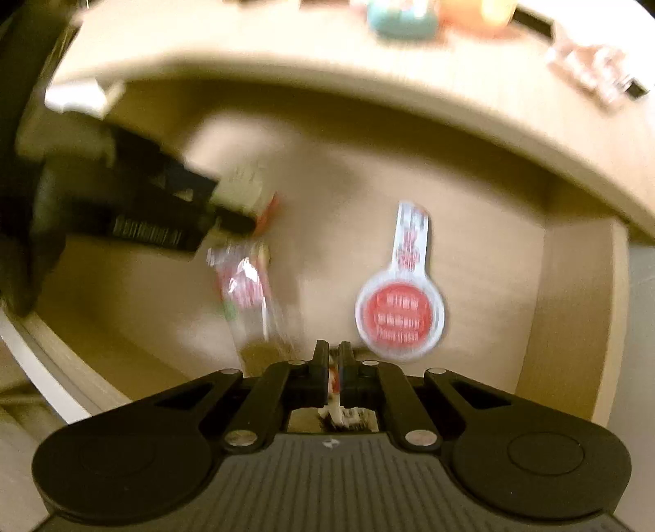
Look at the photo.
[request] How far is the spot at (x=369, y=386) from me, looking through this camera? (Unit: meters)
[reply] 0.085 meters
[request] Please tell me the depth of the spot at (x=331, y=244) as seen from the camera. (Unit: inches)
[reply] 8.3 inches
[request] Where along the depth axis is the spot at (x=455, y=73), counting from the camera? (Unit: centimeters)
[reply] 11.5 centimeters
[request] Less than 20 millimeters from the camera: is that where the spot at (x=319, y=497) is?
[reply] nope
